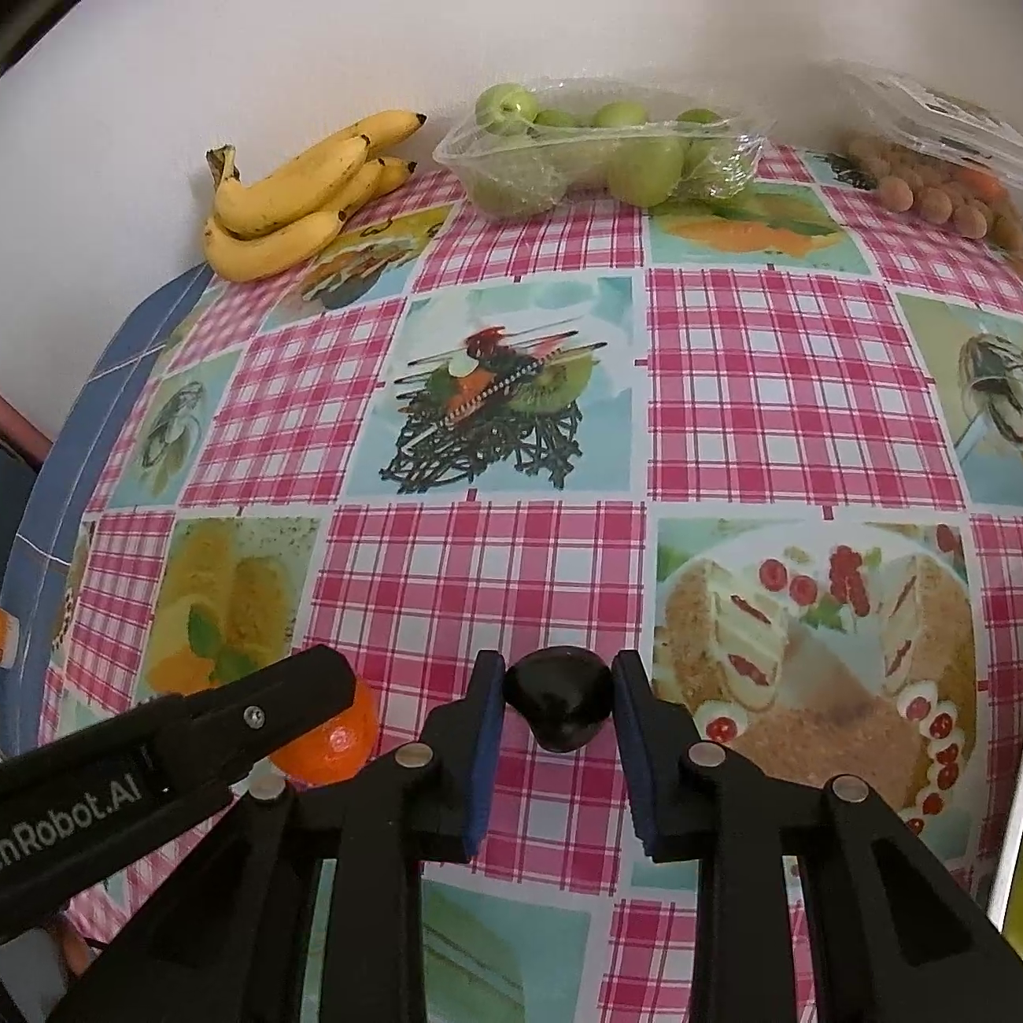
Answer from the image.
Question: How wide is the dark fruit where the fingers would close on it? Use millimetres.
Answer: ~23 mm

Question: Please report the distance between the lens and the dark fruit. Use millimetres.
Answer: ~106 mm

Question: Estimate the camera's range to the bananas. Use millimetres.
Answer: ~248 mm

